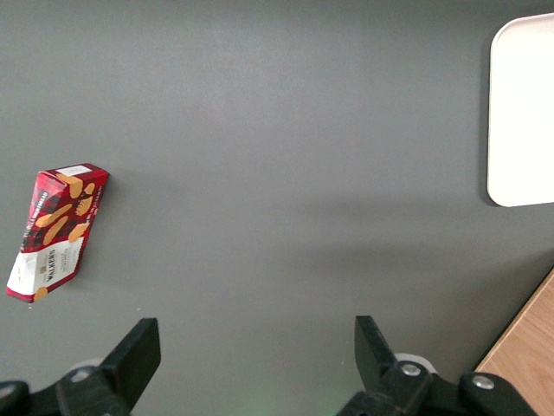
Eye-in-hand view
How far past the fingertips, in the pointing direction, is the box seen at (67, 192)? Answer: 12.7 in.
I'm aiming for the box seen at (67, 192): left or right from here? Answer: Left.
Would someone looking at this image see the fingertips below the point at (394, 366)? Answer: No.
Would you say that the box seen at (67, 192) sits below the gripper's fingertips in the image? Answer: No.
